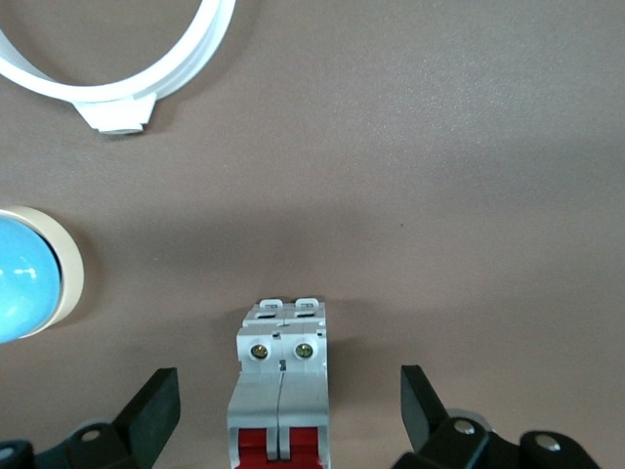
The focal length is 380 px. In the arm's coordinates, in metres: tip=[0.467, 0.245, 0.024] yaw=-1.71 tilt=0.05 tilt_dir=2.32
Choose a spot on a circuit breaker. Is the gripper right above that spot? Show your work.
Circuit breaker: at (281, 389)
Spot straight below the gripper: (289, 373)
Gap right in the image ≈ -0.001 m
Gap up in the image ≈ 0.007 m, ignoring height (the point only appears below the landing spot because of the viewpoint)
Image right, in the arm's axes = (cos(yaw), sin(yaw)) = (cos(-1.71), sin(-1.71)) = (-0.139, -0.990)
Image up, in the arm's axes = (-sin(yaw), cos(yaw)) = (0.990, -0.139)
Move = gap right · image right + gap up · image up = -0.001 · (-0.139, -0.990) + 0.007 · (0.990, -0.139) = (0.007, 0.000) m
Target = tip + move = (0.467, 0.245) + (0.007, 0.000) = (0.474, 0.245) m
Distance to move = √(0.007² + 0.000²) = 0.007 m
Lined up (within 0.02 m)? 0.007 < 0.02, so yes
